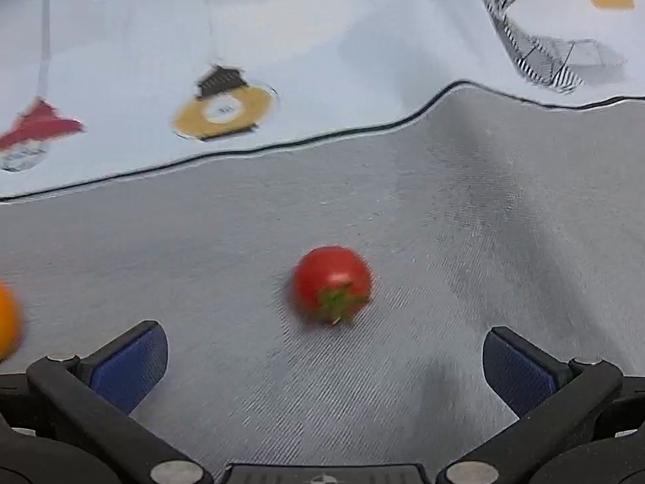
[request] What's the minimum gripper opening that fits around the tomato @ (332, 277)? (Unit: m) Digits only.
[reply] 0.030
